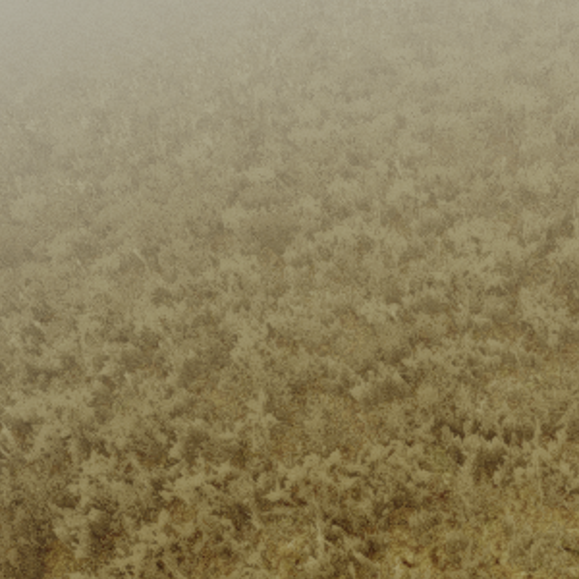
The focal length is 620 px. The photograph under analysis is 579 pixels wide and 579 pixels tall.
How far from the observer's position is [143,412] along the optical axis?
5.83 metres

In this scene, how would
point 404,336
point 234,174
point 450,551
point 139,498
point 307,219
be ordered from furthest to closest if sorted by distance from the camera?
point 234,174, point 307,219, point 404,336, point 139,498, point 450,551

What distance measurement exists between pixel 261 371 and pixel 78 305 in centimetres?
348

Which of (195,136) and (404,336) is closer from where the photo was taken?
(404,336)

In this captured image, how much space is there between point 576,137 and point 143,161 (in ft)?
22.0

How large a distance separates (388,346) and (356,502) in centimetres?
154

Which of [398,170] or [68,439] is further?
[398,170]

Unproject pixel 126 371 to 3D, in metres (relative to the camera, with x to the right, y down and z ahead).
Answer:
(-1.69, 0.87, 6.63)

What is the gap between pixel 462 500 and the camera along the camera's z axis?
14.8 feet

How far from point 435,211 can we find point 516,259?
4.72 feet

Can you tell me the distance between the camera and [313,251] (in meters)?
7.56

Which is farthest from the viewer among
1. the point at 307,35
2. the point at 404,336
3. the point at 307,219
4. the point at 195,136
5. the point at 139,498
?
the point at 307,35

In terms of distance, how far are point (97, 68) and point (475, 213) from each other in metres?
11.7

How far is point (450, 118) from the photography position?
29.0 feet

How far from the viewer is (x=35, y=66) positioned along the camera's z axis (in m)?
17.3

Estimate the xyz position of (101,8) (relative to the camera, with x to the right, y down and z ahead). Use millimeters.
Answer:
(-5640, -8550, 19800)

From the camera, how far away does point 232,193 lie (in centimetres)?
936

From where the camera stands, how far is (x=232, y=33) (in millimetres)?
15049

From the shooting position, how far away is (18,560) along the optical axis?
16.8 ft

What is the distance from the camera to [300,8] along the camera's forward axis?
13942 millimetres

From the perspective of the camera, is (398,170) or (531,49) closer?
(398,170)

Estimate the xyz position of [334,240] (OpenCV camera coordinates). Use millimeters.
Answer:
(607, -614, 7820)

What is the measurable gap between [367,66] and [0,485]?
9075mm
